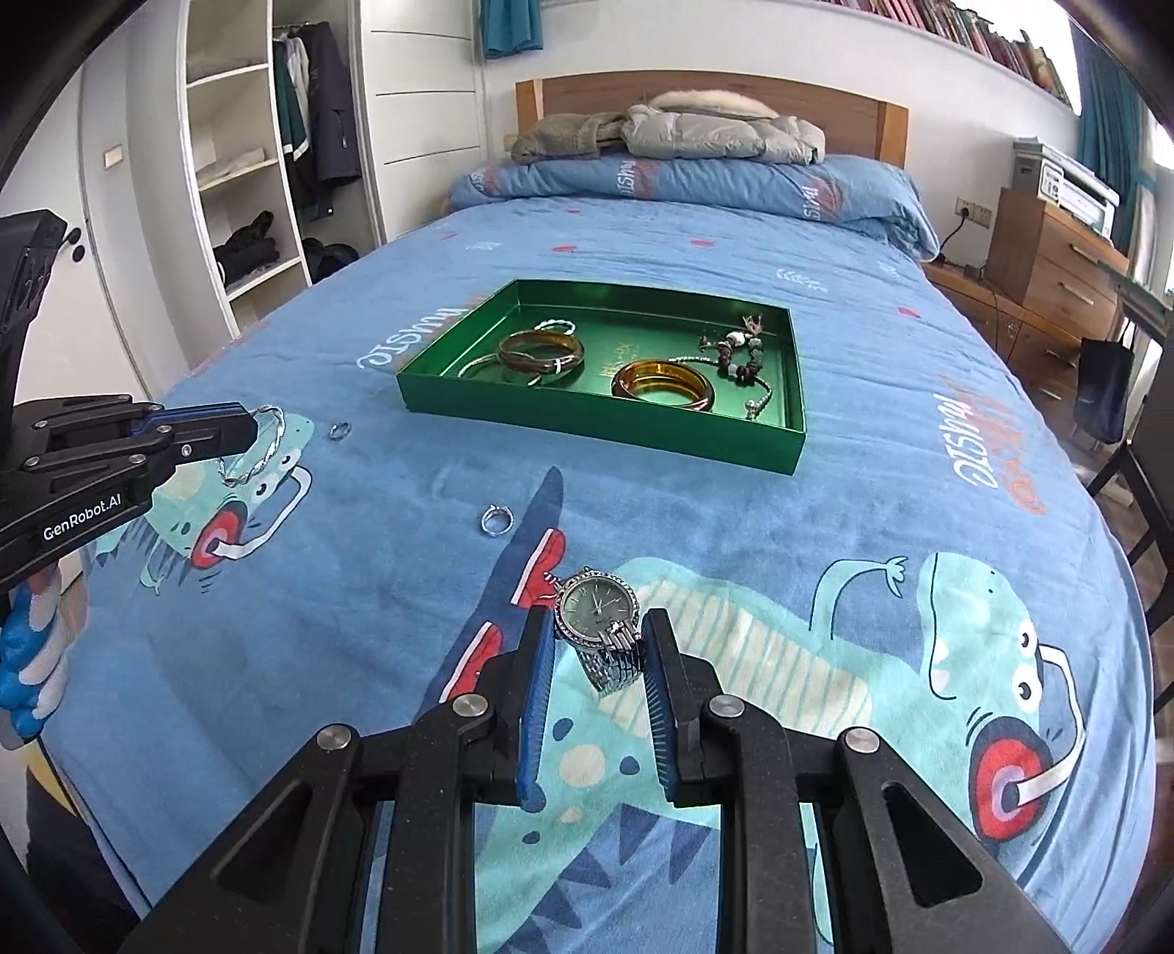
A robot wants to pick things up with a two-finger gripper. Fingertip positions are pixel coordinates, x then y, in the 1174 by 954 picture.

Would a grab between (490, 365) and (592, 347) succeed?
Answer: Yes

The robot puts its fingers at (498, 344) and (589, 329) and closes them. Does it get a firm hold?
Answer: No

